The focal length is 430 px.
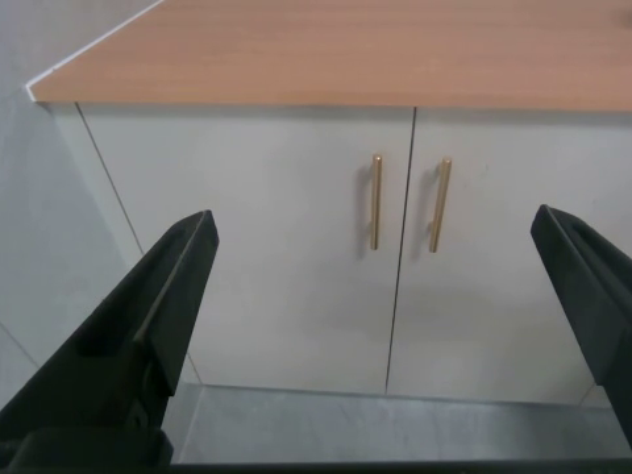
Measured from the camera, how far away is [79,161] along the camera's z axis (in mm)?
549

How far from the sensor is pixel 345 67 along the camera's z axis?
19.37 inches

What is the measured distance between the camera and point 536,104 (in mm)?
413

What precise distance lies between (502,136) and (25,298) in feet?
1.818

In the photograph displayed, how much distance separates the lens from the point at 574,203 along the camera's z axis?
49.2 cm

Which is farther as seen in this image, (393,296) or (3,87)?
(393,296)

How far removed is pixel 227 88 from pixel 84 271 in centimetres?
32.4

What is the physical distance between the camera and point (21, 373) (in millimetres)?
488

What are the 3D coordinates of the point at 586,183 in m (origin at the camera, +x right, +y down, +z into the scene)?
(0.314, -0.062, 0.473)

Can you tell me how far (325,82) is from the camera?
455 mm

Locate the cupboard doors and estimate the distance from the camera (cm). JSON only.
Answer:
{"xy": [406, 249], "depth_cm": 58.0}

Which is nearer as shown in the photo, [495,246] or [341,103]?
[341,103]

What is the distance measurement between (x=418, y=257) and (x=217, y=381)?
20.79 inches

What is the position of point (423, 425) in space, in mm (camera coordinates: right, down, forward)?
(237, 418, 917)

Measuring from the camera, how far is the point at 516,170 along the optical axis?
475 millimetres

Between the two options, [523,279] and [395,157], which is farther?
[523,279]

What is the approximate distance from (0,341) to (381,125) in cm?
46.0

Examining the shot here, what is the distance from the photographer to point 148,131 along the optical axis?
50.3 centimetres
